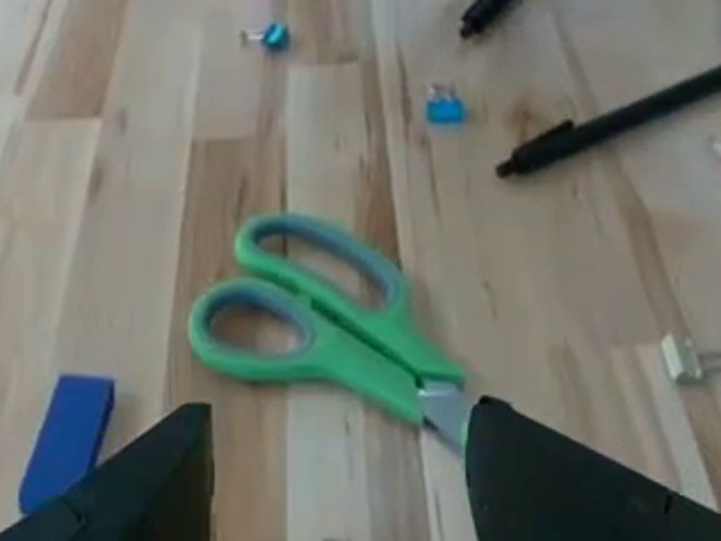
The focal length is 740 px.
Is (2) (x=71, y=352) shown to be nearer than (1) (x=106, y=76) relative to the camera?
Yes

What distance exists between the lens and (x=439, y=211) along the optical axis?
31.0 cm

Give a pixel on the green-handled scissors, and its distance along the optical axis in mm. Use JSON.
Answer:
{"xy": [325, 327], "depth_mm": 262}

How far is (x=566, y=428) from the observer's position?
0.251 m

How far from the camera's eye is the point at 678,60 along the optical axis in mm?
368

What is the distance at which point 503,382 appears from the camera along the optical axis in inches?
10.30

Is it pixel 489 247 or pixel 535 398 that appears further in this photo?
pixel 489 247

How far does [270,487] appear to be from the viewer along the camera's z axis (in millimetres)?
236

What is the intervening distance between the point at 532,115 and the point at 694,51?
91mm

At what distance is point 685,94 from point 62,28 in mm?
310

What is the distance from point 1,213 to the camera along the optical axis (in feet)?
1.013

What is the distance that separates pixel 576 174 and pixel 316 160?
0.360 ft

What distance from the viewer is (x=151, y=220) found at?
307 millimetres

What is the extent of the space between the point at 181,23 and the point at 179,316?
0.189 meters

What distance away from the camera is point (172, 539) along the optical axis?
75 millimetres

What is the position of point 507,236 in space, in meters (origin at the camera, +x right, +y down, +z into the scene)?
(0.057, -0.013, 0.302)

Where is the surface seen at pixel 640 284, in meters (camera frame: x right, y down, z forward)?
(0.103, 0.006, 0.288)

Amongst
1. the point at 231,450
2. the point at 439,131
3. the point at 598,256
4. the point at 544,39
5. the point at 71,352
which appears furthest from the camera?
the point at 544,39
